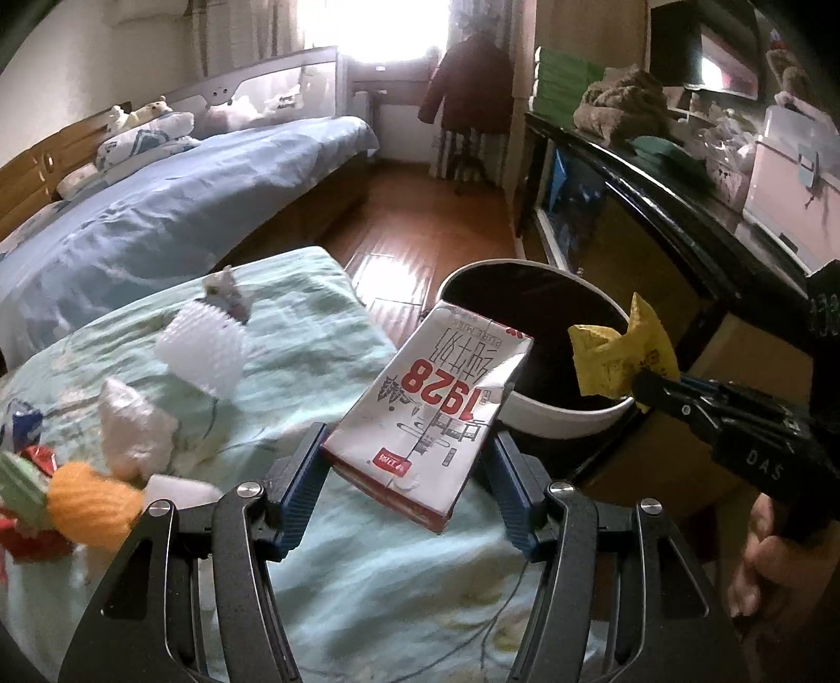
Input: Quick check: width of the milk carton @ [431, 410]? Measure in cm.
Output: 4.4 cm.
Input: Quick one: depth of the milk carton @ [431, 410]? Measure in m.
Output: 0.109 m.
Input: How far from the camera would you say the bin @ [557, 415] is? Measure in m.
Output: 0.190 m.
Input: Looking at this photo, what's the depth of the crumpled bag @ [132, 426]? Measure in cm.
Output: 15.2 cm.
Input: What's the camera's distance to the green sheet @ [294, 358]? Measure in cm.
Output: 26.0 cm.
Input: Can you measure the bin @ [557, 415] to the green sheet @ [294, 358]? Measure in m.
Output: 0.205 m.
